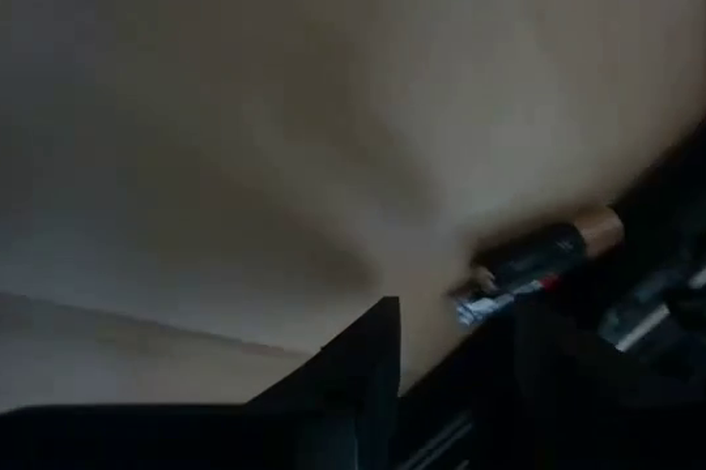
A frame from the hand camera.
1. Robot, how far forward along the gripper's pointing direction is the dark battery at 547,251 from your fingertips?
2.0 cm or so.
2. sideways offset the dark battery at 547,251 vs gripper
Just about 2.8 cm to the right.
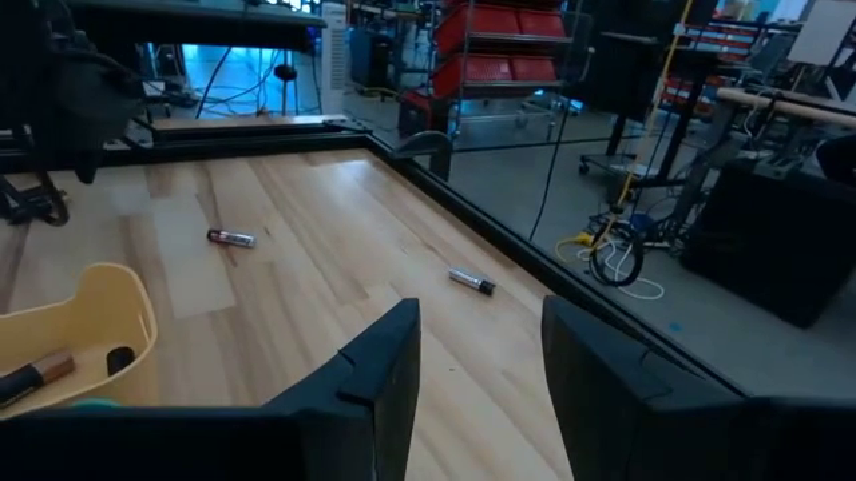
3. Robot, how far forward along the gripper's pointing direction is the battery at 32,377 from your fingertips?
10.0 cm or so.
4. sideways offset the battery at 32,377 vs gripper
Just about 22.9 cm to the left.
